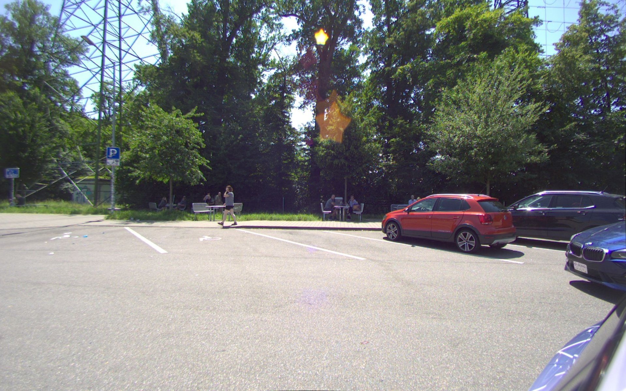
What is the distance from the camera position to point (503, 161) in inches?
647

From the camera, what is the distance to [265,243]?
9.30 m

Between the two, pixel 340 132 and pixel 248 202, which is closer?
pixel 340 132

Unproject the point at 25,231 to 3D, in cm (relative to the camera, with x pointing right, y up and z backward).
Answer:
(-1046, -140, -1193)

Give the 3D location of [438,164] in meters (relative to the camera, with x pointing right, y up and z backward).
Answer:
(7.82, 1.61, -19.56)

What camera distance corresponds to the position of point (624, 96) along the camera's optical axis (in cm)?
2241

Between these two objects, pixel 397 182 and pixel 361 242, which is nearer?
pixel 361 242

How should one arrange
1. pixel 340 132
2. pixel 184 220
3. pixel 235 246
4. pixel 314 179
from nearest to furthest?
pixel 235 246 < pixel 184 220 < pixel 340 132 < pixel 314 179

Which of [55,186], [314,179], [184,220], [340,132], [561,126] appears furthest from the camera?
[55,186]

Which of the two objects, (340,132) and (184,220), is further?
(340,132)

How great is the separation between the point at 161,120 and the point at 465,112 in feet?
59.0

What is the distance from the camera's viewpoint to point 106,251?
7.94 metres

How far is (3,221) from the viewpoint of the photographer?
14.9 meters

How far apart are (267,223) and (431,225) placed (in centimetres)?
722

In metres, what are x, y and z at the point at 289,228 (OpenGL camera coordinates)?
(-0.79, -1.42, -13.09)

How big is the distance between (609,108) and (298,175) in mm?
22597

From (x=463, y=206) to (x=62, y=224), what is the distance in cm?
1565

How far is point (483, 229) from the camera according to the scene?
796 centimetres

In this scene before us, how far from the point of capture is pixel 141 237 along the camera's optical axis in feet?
34.3

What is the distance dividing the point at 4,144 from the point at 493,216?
36139 millimetres

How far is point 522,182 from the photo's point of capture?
20267 millimetres

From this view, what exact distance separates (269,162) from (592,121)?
22651 mm

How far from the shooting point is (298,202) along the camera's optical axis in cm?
2761
